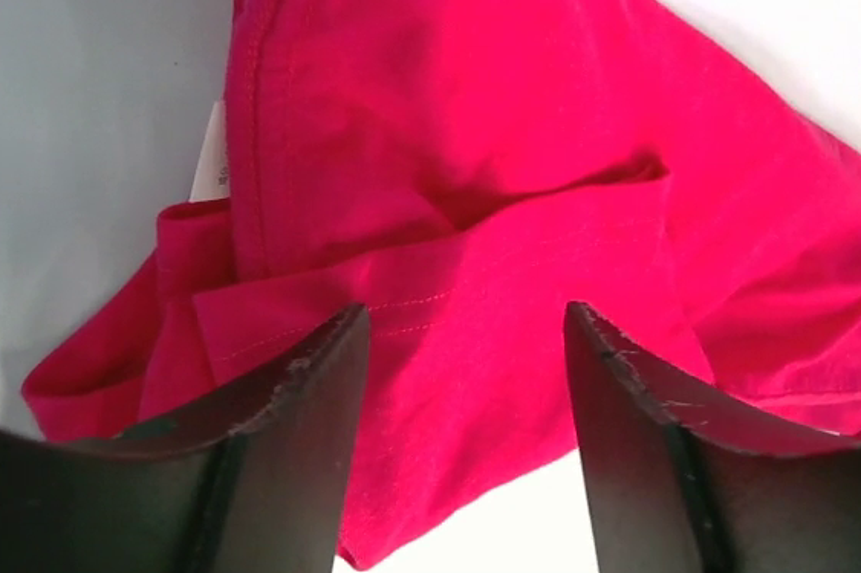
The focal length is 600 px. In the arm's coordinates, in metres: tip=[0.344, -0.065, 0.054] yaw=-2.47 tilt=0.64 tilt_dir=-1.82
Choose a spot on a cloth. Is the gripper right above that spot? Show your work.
Cloth: at (482, 138)
Going straight down, the gripper lands at: (442, 295)
Gap right in the image ≈ 0.022 m
Gap up in the image ≈ 0.035 m
Image right, in the arm's axes = (cos(yaw), sin(yaw)) = (cos(-2.47), sin(-2.47)) = (-0.783, -0.622)
Image up, in the arm's axes = (-sin(yaw), cos(yaw)) = (0.622, -0.783)
Move = gap right * image right + gap up * image up = 0.022 * (-0.783, -0.622) + 0.035 * (0.622, -0.783) = (0.005, -0.041) m
Goal = tip + move = (0.344, -0.065) + (0.005, -0.041) = (0.349, -0.106) m
Length of the move = sqrt(0.005^2 + (-0.041)^2) = 0.041 m
Lined up (within 0.02 m)? 0.041 >= 0.02, so no
